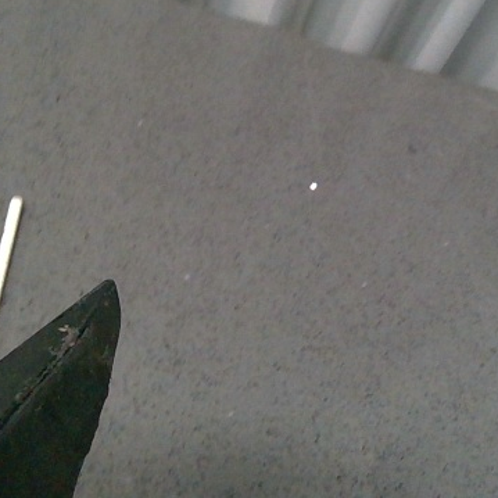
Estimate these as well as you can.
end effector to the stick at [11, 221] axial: 21 centimeters
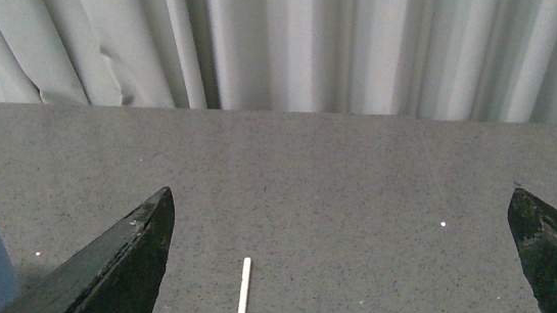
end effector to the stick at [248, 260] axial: 21 centimeters
